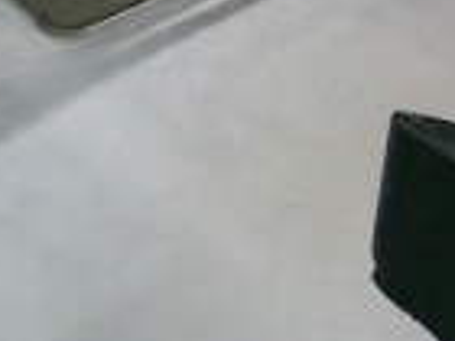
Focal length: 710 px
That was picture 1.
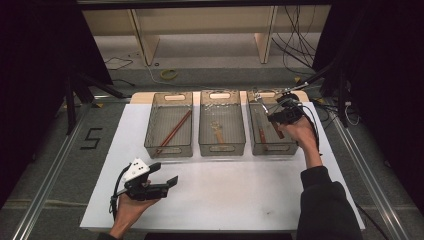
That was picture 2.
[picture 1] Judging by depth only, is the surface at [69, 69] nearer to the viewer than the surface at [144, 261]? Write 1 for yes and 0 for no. 0
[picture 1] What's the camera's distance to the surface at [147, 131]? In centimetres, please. 22.5 centimetres
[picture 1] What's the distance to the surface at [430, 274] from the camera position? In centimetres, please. 9.8 centimetres
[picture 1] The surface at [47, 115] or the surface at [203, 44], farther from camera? the surface at [203, 44]
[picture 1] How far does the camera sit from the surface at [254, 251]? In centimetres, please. 20.7 centimetres
